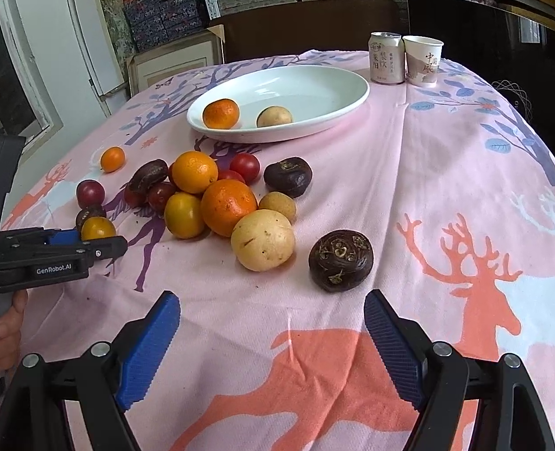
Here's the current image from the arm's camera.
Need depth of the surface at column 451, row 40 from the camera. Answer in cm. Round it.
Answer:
74 cm.
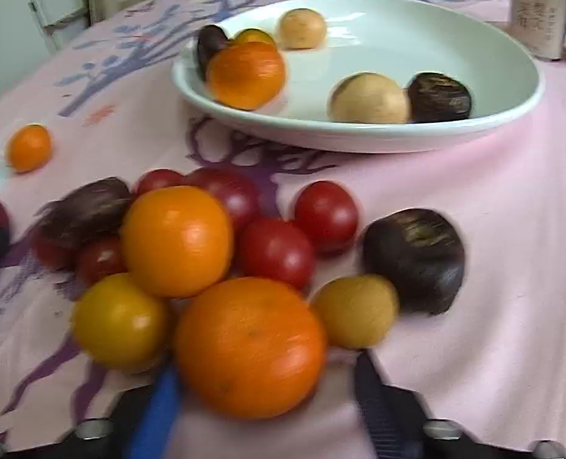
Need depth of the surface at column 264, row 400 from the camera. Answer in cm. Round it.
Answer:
10 cm.
